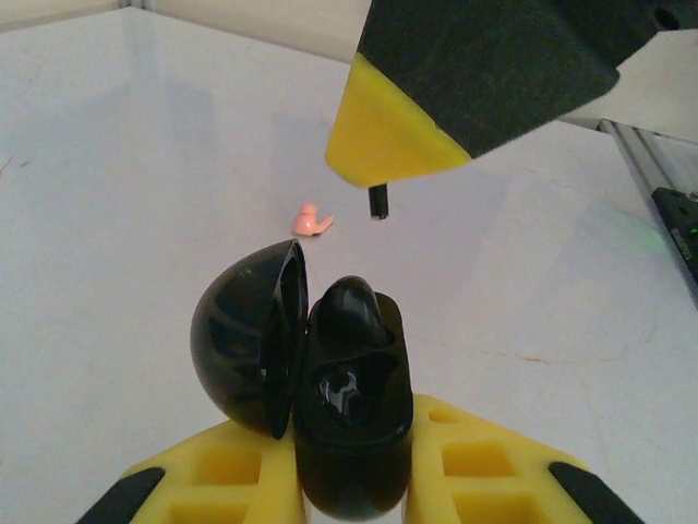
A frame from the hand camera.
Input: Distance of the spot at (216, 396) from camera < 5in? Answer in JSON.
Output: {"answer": true}
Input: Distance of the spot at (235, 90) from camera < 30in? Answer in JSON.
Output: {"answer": true}
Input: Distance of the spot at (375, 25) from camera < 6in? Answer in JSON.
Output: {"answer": true}
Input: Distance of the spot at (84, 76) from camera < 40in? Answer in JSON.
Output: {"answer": true}
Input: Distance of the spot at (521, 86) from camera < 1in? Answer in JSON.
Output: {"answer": false}
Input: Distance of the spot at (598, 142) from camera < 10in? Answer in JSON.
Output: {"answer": false}
